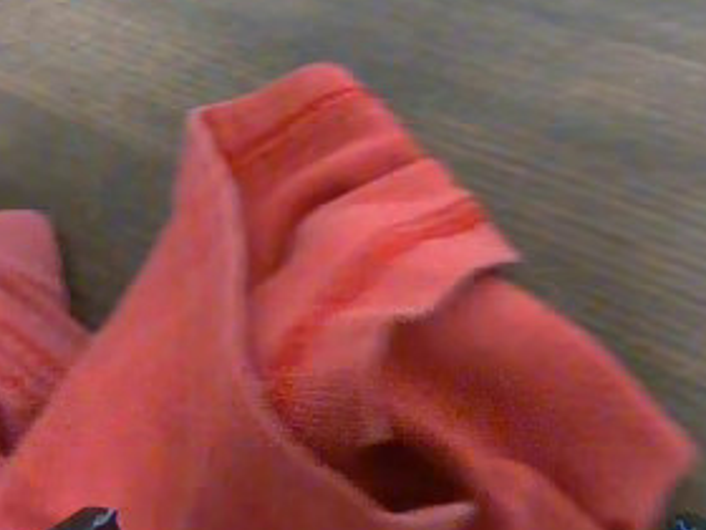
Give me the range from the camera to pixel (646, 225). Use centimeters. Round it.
Around 15 centimeters
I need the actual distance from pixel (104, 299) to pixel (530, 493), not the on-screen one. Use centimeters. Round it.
Around 10 centimeters
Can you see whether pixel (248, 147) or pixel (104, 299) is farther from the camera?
Pixel (104, 299)
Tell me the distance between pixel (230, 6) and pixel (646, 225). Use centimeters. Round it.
Around 11 centimeters
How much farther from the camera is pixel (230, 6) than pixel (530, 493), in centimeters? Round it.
Around 8 centimeters
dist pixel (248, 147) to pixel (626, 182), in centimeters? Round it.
Around 7 centimeters
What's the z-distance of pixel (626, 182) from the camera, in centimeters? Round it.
Around 16 centimeters
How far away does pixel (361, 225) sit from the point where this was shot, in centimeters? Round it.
Around 14 centimeters
